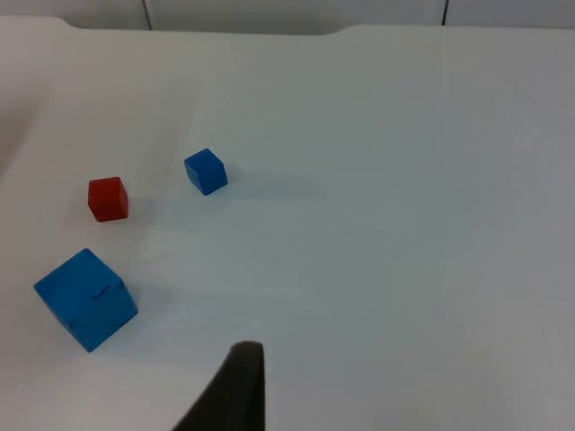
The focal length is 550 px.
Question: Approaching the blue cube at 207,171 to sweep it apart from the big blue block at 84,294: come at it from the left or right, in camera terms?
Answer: left

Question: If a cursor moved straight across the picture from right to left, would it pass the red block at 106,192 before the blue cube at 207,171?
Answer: no

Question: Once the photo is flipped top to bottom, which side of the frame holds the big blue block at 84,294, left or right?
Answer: left

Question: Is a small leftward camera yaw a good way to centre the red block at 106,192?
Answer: yes

